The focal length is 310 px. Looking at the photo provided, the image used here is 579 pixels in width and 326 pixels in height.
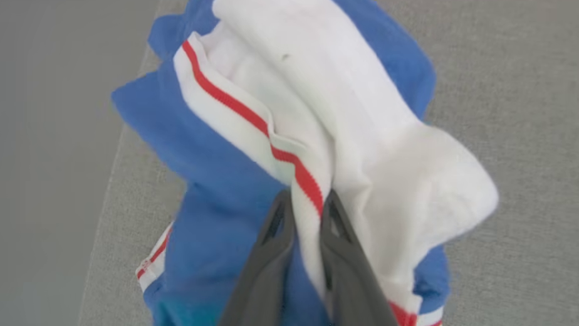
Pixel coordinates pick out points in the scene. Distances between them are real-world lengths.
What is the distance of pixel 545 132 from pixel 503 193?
0.043m

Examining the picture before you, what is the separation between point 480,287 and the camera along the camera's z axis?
165 mm

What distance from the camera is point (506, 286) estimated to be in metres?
0.163

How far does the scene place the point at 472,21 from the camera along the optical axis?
18.4 centimetres

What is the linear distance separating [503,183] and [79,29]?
0.339 m

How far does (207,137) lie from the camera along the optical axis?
15.3 centimetres

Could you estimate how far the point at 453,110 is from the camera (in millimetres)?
178

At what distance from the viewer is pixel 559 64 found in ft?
0.565

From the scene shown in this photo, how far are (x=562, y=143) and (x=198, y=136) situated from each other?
201 millimetres

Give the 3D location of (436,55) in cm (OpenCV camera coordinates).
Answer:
(8.9, -6.5, 18.4)

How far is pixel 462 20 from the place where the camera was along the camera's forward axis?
18.5cm

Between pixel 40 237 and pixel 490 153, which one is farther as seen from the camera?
pixel 40 237

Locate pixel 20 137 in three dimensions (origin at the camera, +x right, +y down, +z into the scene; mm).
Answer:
(-234, -22, 261)

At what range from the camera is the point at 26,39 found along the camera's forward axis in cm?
27.4

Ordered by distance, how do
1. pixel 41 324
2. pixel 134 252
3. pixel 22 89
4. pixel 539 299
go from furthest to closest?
pixel 22 89 > pixel 41 324 > pixel 134 252 > pixel 539 299

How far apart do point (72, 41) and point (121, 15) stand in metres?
0.051

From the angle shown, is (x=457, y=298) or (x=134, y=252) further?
(x=134, y=252)
